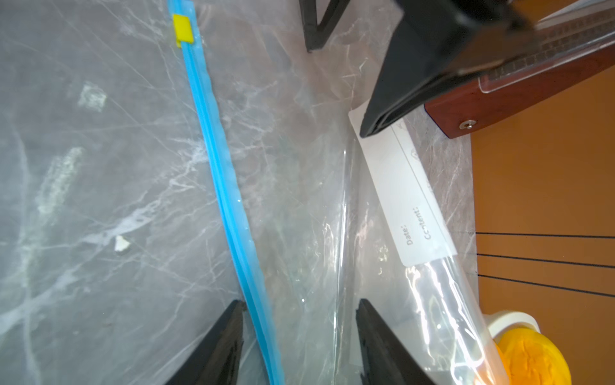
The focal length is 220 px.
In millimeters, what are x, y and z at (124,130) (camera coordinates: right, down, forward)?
(-89, -27, 108)

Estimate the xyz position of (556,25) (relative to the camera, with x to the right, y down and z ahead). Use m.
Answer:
(0.293, -0.173, 0.246)

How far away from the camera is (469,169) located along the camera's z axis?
42.1 cm

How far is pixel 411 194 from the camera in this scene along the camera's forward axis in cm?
14.5

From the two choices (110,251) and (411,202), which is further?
(411,202)

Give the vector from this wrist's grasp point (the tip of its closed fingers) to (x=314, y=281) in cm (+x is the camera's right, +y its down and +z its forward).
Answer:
(1.0, 1.7, 7.1)

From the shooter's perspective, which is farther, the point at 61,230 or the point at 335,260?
the point at 335,260

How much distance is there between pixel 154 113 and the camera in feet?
0.383

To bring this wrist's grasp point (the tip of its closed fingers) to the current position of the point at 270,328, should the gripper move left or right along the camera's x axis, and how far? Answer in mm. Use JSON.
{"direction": "left", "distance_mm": 20}

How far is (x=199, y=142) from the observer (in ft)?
0.422

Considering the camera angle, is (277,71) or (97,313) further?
(277,71)

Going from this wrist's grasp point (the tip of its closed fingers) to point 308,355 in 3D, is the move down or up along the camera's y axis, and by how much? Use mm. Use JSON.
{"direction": "down", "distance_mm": 62}

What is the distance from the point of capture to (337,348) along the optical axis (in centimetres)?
17.3

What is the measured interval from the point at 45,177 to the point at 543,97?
47.3 cm

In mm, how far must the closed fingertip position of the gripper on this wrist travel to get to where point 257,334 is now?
60

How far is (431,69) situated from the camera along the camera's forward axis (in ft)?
0.228

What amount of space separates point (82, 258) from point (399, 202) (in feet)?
0.570

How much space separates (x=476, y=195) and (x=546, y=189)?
3.77 inches

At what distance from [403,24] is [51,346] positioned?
6.78 inches

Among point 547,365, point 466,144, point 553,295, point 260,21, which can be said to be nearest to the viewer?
point 260,21

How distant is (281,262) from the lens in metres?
0.151

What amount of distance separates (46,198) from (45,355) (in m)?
0.058

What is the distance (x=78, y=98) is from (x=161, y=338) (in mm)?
114

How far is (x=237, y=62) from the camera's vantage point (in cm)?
15.0

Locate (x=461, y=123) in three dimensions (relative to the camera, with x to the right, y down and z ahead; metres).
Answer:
(0.248, -0.092, 0.333)

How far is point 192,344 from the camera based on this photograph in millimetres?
115

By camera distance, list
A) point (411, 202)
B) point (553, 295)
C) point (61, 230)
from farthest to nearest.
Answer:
point (553, 295) > point (411, 202) > point (61, 230)
